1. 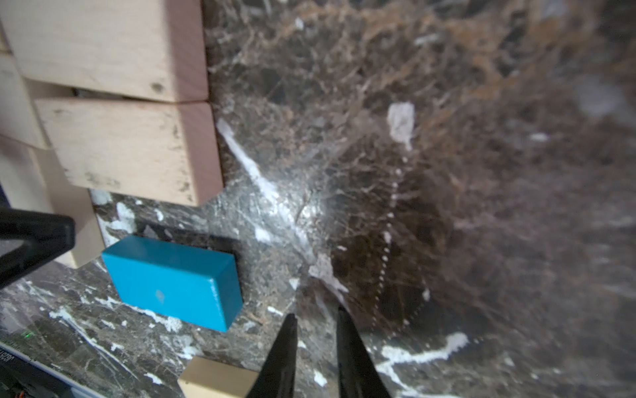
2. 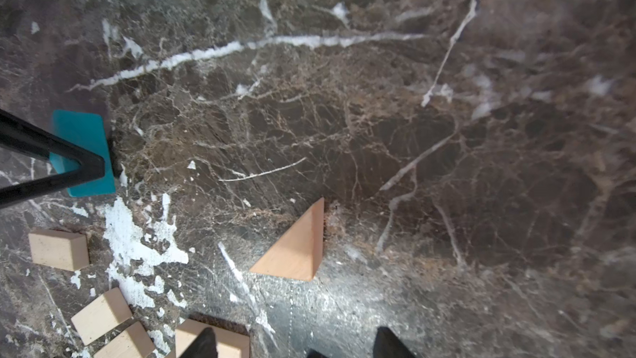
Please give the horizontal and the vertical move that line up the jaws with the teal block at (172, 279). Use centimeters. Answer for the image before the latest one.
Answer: Move 6.0 cm to the left and 1.9 cm up.
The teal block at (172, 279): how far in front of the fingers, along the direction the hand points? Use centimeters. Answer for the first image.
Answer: About 0.6 cm.
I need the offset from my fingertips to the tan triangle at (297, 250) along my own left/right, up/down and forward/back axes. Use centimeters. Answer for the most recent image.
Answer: 0.1 cm to the right, 0.9 cm up and 4.4 cm forward from the fingertips.
